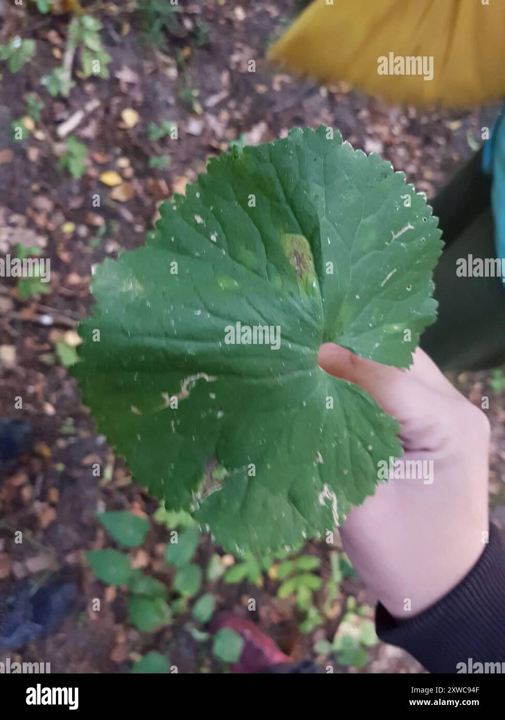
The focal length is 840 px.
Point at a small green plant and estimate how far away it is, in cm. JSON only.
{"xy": [123, 572], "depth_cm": 103.3}
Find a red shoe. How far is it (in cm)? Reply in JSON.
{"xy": [252, 645], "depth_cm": 106.1}
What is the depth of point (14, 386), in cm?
105.3
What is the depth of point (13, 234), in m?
1.091
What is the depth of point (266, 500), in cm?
66.7
